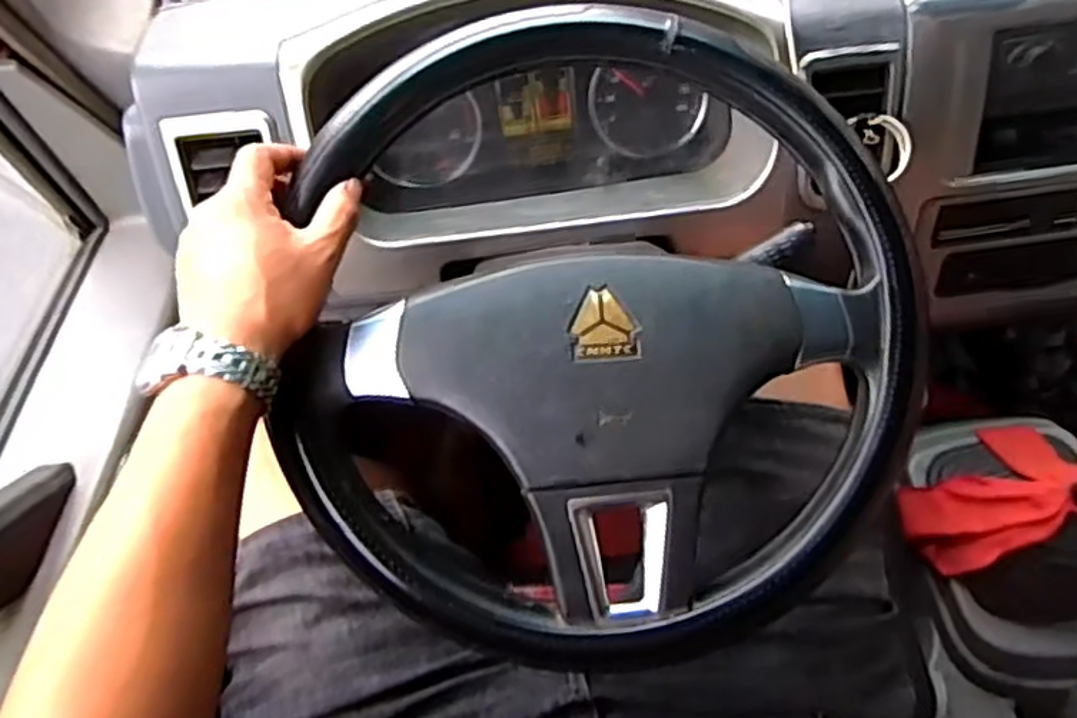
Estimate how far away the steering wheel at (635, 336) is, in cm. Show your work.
Edge pixels: (594, 7), (594, 664)
Real span ≈ 43.6 cm
Span in the image = 664 - 7 = 657 px
Focal length ≈ 840 px
Depth = focal length · real span / span in the image = 840 · 43.6 / 657 = 55.7 cm
